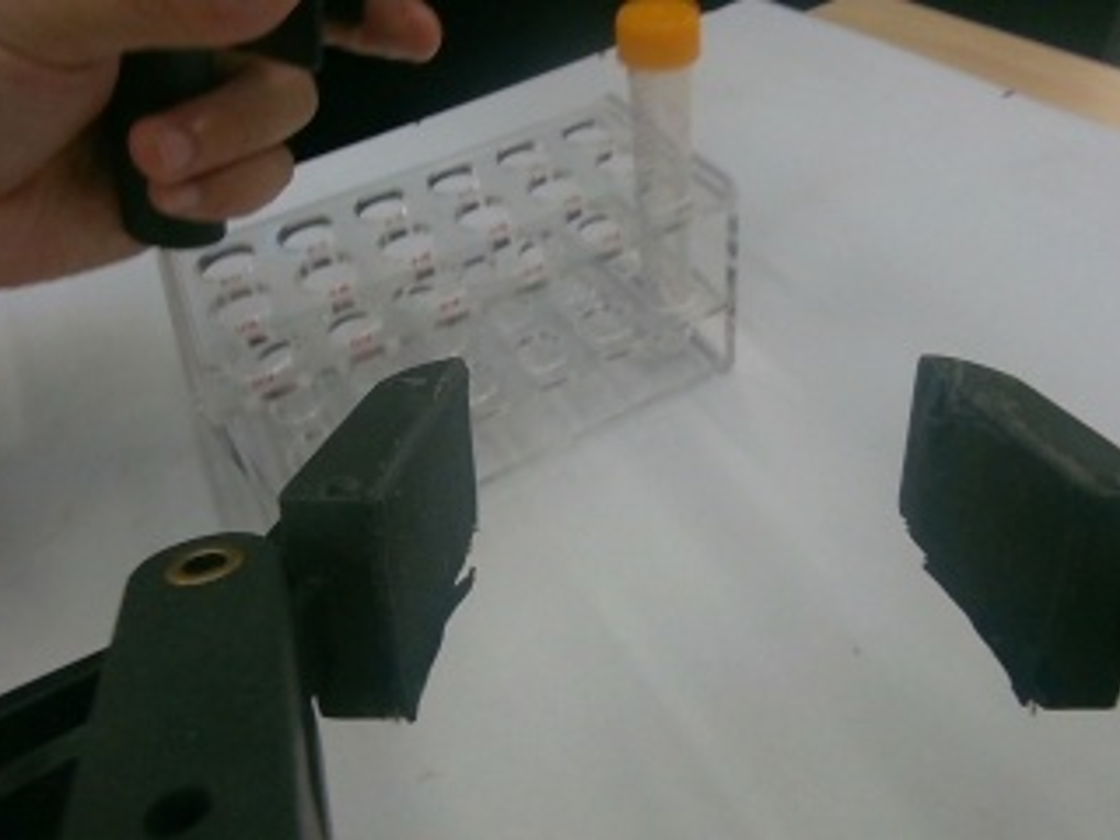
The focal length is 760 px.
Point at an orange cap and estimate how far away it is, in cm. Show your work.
Pixel: (670, 54)
Endpoints: (617, 35), (698, 35)
Size in pixels = 698 - 617 = 81 px
Physical size: about 1.9 cm
Depth = focal length * physical size / size in pixels = 760 * 1.9 / 81 = 17.8 cm
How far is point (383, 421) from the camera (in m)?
0.09
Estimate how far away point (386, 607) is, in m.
0.07
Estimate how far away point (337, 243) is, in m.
0.22
